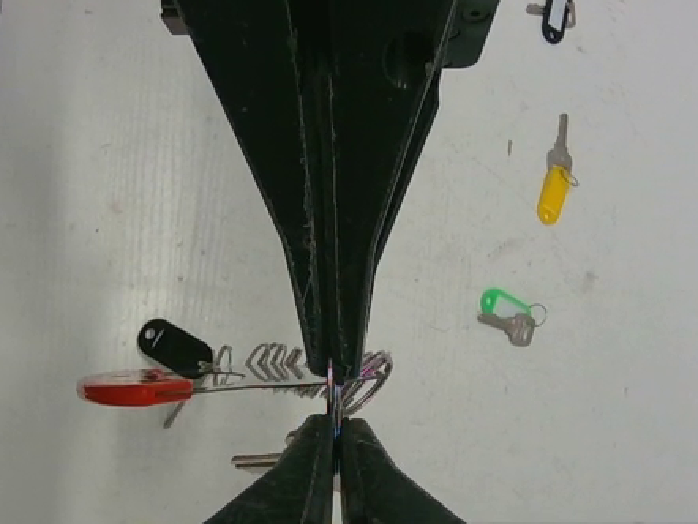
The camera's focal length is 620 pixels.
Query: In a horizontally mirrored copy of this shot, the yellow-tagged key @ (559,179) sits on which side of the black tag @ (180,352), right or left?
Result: left
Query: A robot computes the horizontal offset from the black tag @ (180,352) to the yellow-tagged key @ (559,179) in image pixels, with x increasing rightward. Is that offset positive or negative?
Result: positive
